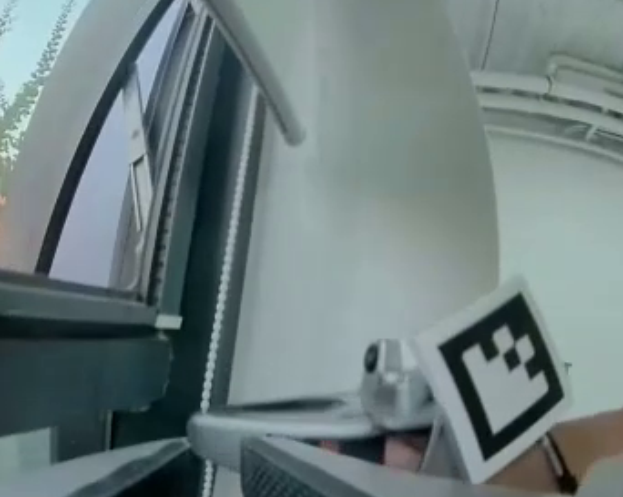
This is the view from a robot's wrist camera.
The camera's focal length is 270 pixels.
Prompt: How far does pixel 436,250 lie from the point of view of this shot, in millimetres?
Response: 242 millimetres.

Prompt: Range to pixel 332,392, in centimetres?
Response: 22.7 centimetres.

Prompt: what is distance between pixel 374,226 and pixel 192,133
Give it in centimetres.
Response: 18.5 centimetres.

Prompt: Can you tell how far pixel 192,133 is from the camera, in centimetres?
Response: 23.8 centimetres.

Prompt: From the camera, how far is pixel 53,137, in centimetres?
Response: 26.1 centimetres.

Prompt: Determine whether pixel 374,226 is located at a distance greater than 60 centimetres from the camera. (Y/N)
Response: N.

